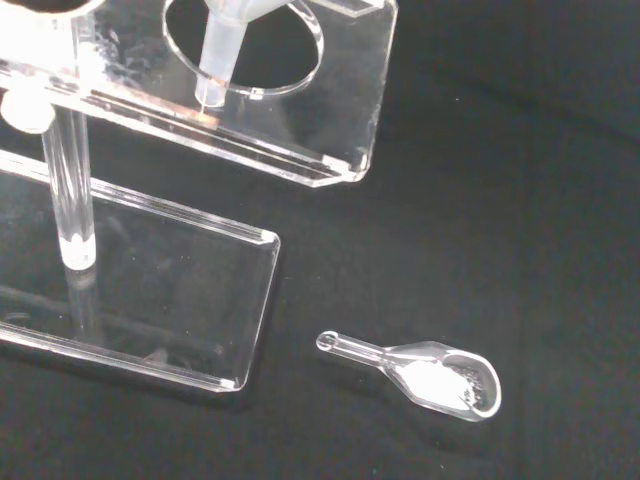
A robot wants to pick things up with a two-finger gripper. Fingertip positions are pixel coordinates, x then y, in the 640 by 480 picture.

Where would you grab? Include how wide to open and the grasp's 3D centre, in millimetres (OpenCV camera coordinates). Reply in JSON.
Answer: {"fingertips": [[421, 407], [440, 335]], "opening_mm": 45, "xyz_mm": [61, 73, 344]}

